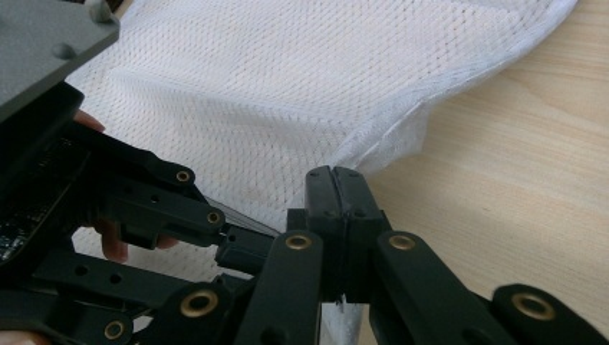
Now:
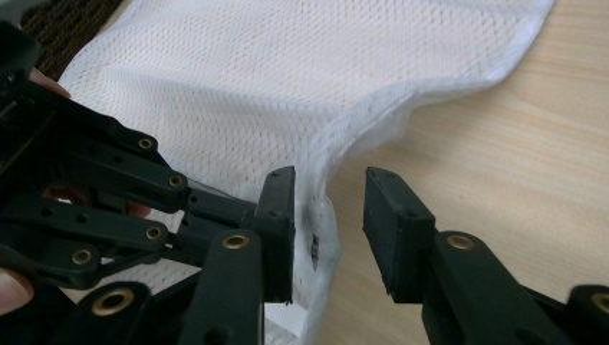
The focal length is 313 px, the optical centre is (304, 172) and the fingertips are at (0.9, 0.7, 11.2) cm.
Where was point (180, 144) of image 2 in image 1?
[189, 155]
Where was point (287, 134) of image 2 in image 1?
[301, 146]
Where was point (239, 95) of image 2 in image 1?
[248, 105]
